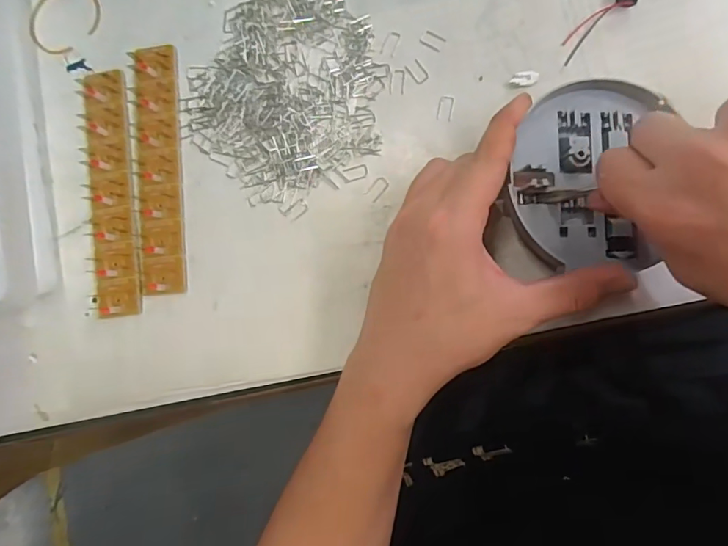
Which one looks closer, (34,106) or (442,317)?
(442,317)

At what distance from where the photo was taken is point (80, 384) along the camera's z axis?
34.7 centimetres

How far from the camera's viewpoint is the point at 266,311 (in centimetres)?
32.6

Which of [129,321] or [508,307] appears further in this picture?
[129,321]

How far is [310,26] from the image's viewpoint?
1.089ft

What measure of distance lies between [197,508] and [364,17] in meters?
1.134

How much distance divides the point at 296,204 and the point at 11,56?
22.7 centimetres

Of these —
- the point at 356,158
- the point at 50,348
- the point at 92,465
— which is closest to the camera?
the point at 356,158

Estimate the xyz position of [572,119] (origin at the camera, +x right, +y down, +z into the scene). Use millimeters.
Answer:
(115, -85, 266)

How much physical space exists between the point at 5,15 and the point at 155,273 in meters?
0.210

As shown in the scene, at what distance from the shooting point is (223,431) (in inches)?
45.77

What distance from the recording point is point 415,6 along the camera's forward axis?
0.317 m

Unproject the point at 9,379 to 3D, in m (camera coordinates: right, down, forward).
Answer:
(-0.239, 0.072, 0.363)

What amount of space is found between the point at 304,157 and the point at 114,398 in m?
0.196

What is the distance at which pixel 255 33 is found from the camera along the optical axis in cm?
34.0

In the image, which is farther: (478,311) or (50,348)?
(50,348)

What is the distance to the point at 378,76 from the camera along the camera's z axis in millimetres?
319

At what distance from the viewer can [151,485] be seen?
114.2cm

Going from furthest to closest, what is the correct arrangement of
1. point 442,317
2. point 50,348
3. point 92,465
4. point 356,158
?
point 92,465, point 50,348, point 356,158, point 442,317

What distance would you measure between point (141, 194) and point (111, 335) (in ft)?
0.312

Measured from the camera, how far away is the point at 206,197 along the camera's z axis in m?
0.342

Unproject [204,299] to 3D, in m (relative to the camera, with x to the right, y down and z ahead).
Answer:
(-0.102, 0.017, 0.334)

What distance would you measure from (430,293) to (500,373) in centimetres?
25.5
